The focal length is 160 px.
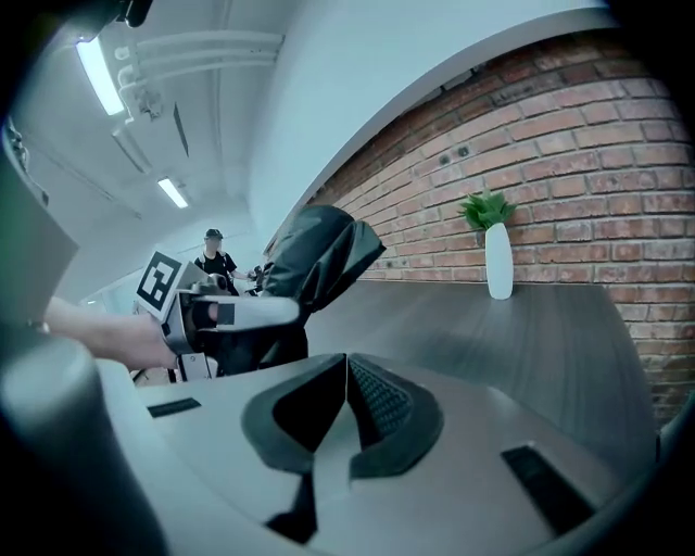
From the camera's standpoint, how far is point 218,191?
304.3 cm

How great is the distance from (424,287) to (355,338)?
370 mm

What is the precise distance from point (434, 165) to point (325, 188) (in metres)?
0.776

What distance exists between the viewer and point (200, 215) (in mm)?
3095

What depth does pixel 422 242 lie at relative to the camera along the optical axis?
644 millimetres

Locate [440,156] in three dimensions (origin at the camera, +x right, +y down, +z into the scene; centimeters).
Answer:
(32.2, -40.8, 45.9)

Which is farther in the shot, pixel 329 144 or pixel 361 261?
pixel 329 144

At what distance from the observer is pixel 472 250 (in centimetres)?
48.9

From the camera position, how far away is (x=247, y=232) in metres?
3.687

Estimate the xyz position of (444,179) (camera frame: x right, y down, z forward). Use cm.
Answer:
(33.9, -32.9, 48.2)

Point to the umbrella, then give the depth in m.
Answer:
(316, 255), 0.169 m

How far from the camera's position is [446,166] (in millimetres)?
457

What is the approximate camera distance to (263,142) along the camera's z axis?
1.424 meters

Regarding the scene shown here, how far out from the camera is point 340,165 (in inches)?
31.45

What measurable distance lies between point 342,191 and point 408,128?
525mm

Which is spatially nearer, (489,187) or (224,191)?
(489,187)

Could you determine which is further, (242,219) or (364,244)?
(242,219)

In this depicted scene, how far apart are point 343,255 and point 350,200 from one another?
845 millimetres
